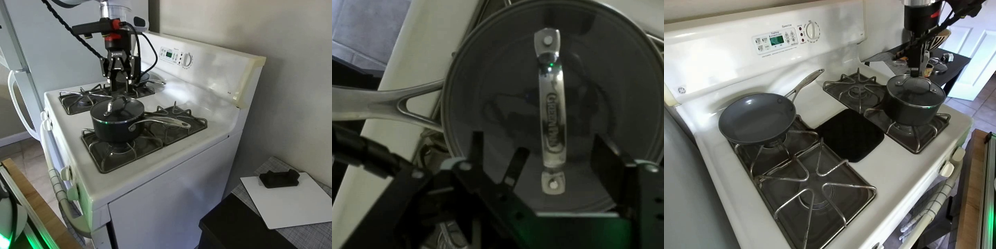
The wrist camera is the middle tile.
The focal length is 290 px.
Check: the point at x=374, y=189 nearer than 0.2 m to camera?
Nope
Camera distance of the point at x=350, y=171 (metres)?
0.375 m
Is the point at x=435, y=16 in excess of 0.14 m from the lens?
Yep
If I'm looking through this camera, how far away is the point at x=344, y=89 (metres)?
0.221 m
